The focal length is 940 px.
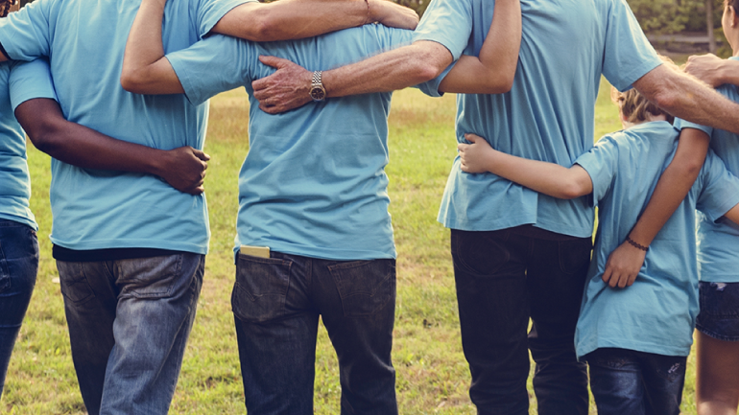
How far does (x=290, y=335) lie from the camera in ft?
9.17

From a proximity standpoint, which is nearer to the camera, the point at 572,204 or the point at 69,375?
the point at 572,204

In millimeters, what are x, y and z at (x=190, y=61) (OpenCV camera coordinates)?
(-511, -416, 2682)

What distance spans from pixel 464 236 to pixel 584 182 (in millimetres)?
398

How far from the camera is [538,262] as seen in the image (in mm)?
2904

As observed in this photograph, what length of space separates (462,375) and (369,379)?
206cm

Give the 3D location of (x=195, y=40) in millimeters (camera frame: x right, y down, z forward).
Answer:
(-527, -506, 2843)

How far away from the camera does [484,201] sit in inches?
113

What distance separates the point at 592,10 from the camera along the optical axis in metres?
2.86

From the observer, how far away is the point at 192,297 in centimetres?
283

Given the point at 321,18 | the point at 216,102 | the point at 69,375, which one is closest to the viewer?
the point at 321,18

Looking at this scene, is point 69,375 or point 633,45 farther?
point 69,375

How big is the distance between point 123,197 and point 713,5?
68.6ft

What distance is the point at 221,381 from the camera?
4.88 meters

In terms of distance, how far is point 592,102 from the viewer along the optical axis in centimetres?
298

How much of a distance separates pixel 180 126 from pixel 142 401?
0.81 metres

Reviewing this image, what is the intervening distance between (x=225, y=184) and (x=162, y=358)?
6.91 metres

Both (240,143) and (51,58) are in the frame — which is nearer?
(51,58)

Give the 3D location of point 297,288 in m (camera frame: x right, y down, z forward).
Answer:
(-0.21, 0.24, 2.76)

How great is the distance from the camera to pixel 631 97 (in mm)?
3104

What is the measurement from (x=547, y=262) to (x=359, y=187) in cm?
63

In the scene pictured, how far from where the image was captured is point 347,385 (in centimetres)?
292

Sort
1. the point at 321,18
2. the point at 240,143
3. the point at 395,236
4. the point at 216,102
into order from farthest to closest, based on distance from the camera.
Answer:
the point at 216,102 → the point at 240,143 → the point at 395,236 → the point at 321,18
